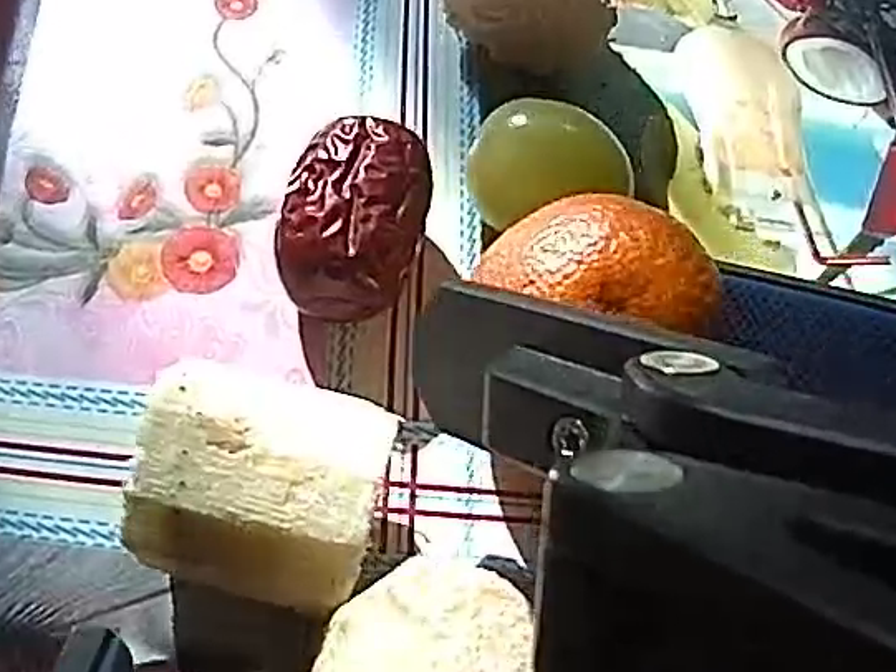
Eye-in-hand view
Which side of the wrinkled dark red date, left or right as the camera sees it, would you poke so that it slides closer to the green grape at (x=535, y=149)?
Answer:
Left.
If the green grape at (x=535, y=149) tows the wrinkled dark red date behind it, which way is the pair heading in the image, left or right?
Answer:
Right.
